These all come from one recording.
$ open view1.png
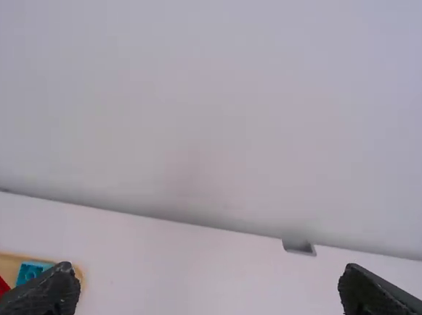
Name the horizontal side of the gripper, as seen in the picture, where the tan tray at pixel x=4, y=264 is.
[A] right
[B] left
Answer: B
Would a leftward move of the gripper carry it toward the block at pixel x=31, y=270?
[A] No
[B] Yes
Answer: B
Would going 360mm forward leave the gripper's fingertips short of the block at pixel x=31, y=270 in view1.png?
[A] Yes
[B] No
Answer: B
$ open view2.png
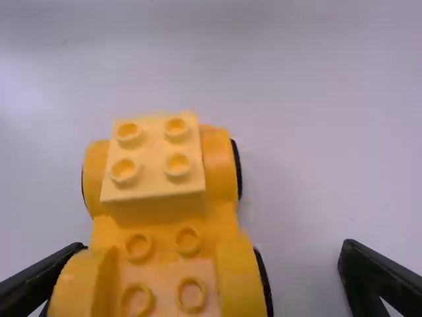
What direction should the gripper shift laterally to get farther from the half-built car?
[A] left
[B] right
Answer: B
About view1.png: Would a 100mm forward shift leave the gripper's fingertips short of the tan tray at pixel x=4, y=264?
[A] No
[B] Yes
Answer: B
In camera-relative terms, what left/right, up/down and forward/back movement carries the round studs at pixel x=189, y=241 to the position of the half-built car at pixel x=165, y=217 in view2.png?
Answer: left by 9mm, up by 7mm, forward by 4mm
